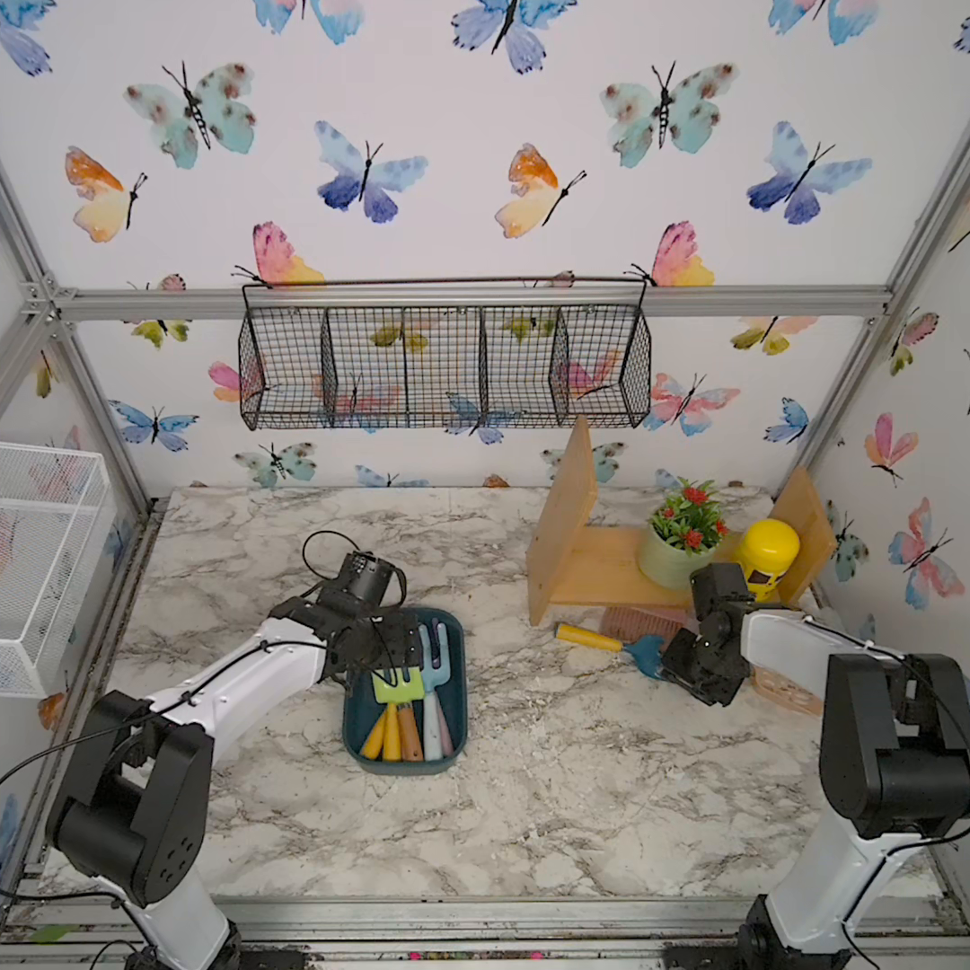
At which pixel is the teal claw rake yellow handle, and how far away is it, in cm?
(392, 718), 92.0 cm
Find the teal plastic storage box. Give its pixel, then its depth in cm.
(361, 708), 95.8 cm
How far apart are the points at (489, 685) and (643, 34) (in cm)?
81.3
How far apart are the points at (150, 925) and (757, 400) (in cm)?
110.4
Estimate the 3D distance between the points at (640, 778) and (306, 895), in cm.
45.6
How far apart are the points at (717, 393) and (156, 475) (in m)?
0.98
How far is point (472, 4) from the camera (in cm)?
72.1
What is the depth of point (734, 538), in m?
0.95
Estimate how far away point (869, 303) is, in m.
0.96
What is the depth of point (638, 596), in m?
1.01
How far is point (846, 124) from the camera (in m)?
0.81
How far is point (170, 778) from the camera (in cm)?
45.9
